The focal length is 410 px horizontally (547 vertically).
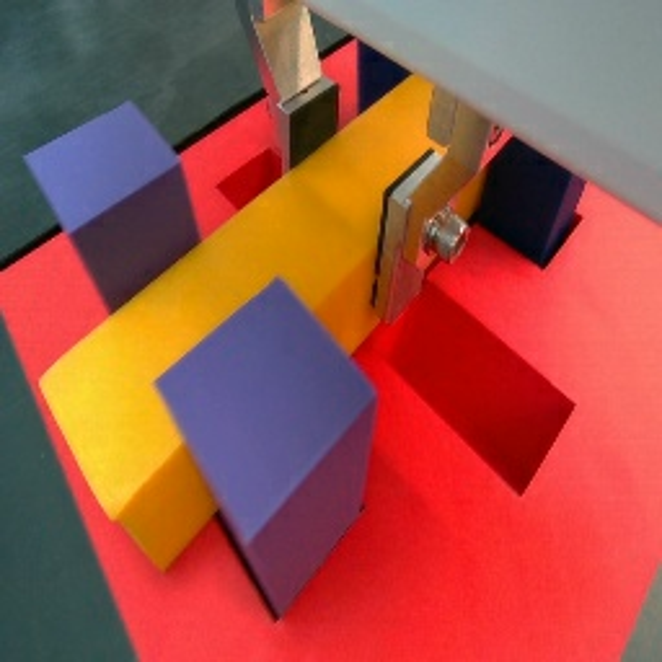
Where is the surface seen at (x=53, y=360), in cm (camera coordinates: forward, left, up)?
(15.3, 10.3, -0.8)

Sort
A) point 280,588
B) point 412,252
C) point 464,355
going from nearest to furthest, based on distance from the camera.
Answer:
point 280,588
point 412,252
point 464,355

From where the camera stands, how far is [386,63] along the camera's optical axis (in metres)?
0.175

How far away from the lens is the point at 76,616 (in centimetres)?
16.0

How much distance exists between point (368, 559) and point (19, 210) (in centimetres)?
28.2

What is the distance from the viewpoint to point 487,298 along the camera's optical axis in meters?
0.154

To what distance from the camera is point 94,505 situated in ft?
0.408

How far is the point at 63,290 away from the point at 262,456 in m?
0.147

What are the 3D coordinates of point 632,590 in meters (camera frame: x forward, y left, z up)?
(0.105, -0.081, -0.051)

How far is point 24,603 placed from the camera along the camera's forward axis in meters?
0.164

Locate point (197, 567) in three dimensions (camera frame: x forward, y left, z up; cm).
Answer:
(11.4, 3.6, -5.0)

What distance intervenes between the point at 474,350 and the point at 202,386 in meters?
0.116

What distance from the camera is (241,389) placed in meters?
0.073

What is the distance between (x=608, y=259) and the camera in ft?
0.525

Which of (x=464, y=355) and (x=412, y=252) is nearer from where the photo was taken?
(x=412, y=252)

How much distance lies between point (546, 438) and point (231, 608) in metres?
0.117

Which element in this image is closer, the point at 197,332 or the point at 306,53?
the point at 197,332

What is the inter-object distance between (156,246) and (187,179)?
0.315ft

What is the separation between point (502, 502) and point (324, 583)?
0.179ft

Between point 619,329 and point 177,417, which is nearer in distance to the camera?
point 177,417

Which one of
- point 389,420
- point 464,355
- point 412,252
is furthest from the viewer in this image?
point 464,355

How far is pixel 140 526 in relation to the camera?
9.2 cm

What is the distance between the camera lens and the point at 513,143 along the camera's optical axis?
14.6 centimetres
